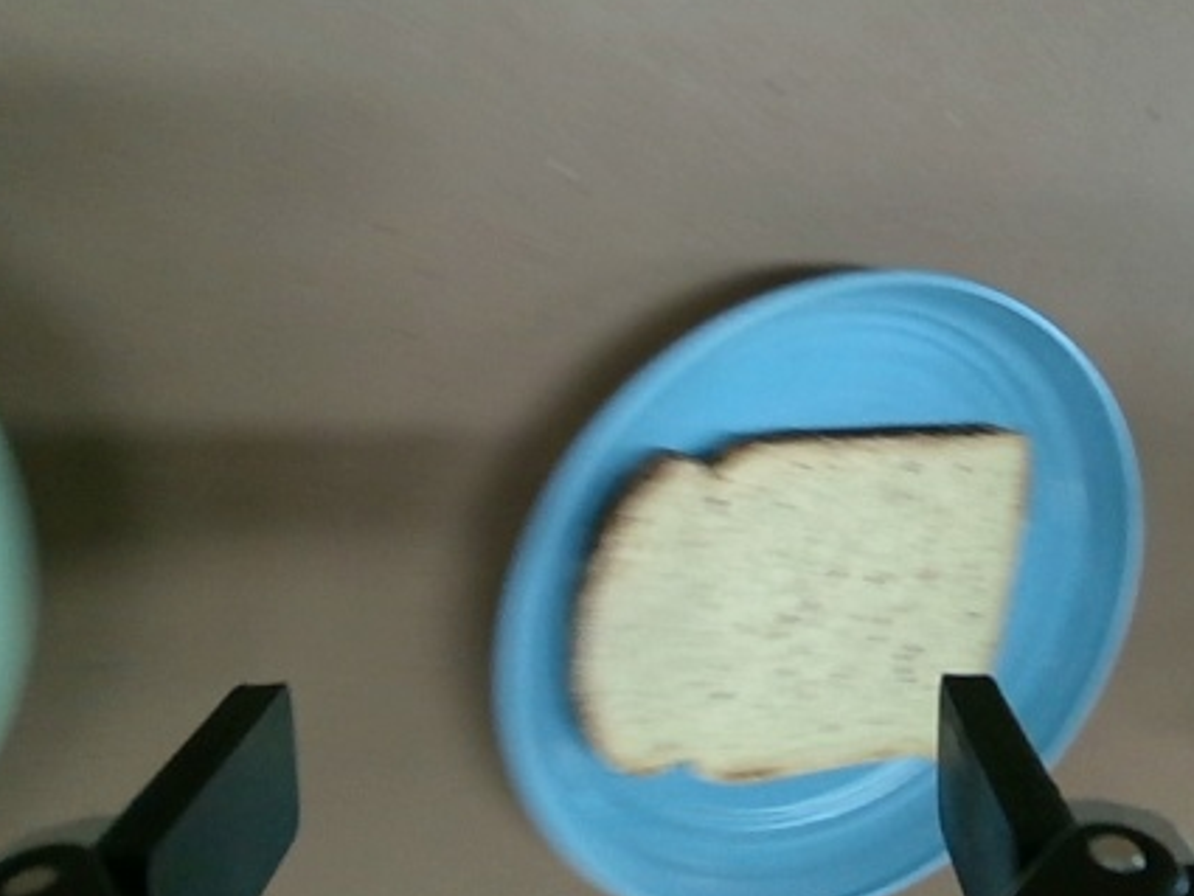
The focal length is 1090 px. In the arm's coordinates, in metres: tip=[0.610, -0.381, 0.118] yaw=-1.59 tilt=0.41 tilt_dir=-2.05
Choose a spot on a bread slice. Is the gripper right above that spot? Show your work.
Bread slice: pixel (779, 602)
Going straight down, the gripper lands at: (470, 417)
Error right in the picture ≈ 0.079 m
Error up in the picture ≈ -0.062 m
Picture right, in the arm's axes = (cos(yaw), sin(yaw)) = (cos(-1.59), sin(-1.59)) = (-0.019, -1.000)
Picture up, in the arm's axes = (-sin(yaw), cos(yaw)) = (1.000, -0.019)
Move = error right × picture right + error up × picture up = 0.079 × (-0.019, -1.000) + (-0.062) × (1.000, -0.019) = (-0.064, -0.078) m
Target = tip + move = (0.610, -0.381) + (-0.064, -0.078) = (0.546, -0.459) m
Length of the move = √((-0.064)² + (-0.078)²) = 0.101 m
Lined up (within 0.02 m)? 0.101 ≥ 0.02, so no
